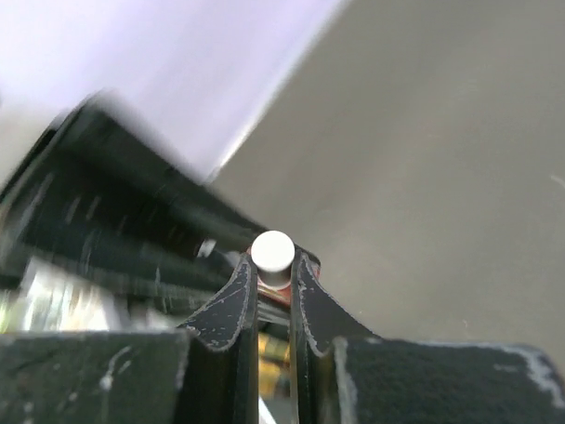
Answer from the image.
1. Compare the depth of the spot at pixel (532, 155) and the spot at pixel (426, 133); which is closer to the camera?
spot at pixel (532, 155)
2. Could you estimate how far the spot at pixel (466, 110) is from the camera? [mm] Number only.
533
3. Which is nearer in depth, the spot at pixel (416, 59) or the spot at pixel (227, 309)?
spot at pixel (227, 309)
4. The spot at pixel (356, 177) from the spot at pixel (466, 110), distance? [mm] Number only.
191
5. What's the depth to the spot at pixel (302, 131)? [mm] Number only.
699
